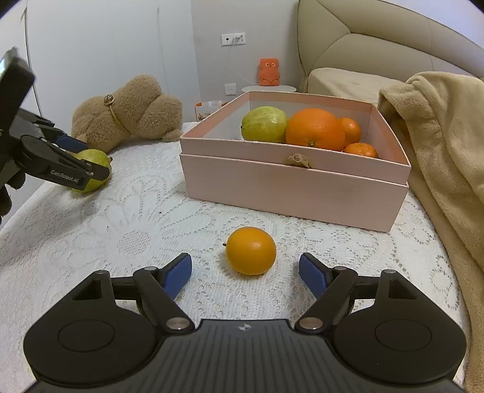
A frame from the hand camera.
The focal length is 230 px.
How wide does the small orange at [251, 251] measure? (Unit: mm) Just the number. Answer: 34
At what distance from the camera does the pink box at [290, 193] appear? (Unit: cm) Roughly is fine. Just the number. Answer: 19
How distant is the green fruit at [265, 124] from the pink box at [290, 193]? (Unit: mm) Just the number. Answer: 118
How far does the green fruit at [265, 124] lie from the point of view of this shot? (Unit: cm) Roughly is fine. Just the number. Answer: 26
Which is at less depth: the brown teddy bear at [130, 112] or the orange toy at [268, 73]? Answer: brown teddy bear
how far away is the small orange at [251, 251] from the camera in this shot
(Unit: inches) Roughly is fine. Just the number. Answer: 6
